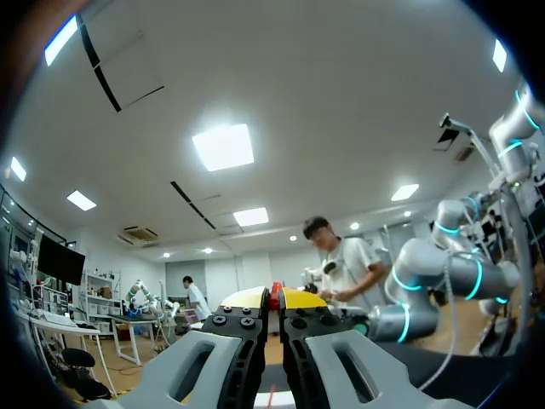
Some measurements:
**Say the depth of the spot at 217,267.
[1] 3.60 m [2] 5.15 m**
2

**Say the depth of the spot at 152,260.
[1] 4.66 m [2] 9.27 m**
1

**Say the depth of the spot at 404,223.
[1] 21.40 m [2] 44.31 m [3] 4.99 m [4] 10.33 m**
3

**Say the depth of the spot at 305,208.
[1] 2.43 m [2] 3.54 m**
2

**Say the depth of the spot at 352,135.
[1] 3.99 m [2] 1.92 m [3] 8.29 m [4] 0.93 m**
2

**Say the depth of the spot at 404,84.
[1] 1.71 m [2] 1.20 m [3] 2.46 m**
2

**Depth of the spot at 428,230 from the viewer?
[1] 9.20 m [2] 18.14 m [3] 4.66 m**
3

